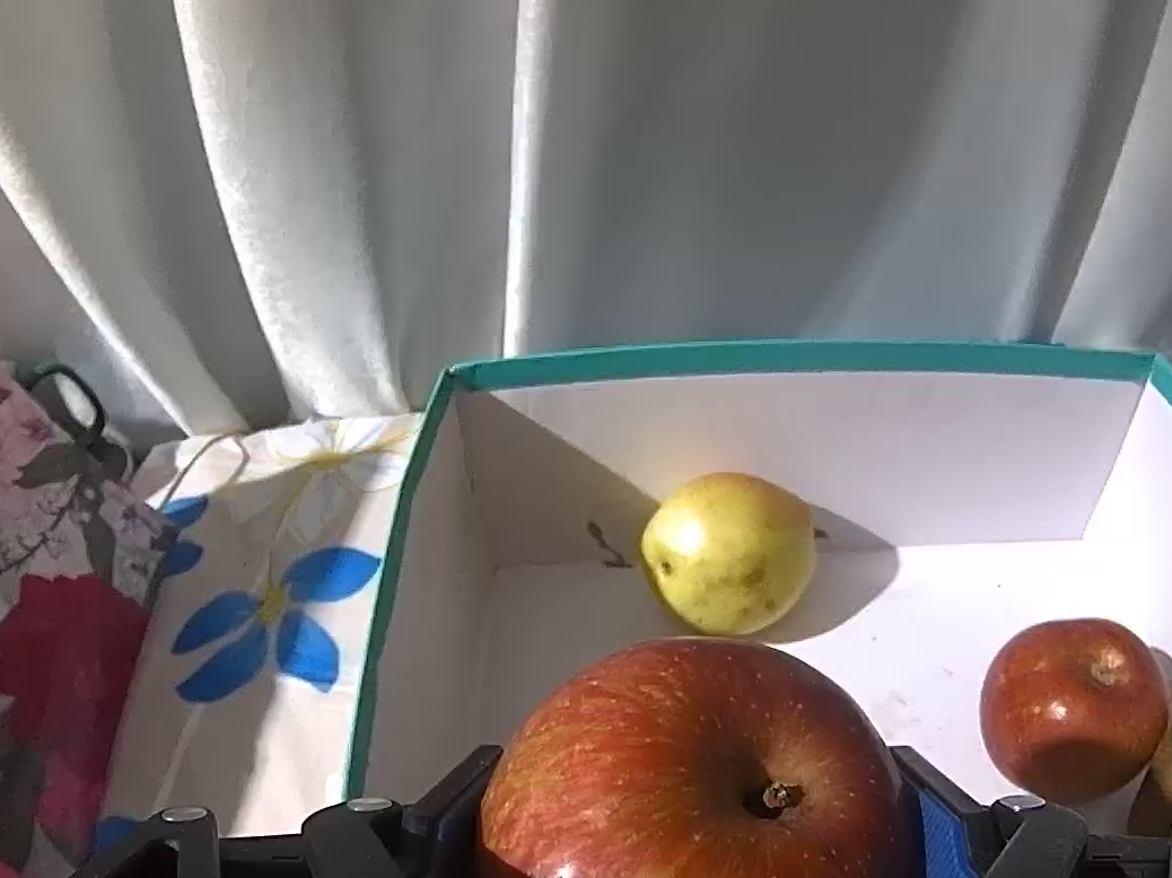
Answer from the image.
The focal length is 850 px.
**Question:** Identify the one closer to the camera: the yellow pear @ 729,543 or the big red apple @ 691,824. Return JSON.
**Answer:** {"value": "big red apple"}

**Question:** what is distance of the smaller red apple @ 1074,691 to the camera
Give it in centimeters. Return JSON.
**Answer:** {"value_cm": 26}

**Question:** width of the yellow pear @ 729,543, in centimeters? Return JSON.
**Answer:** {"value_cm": 6}

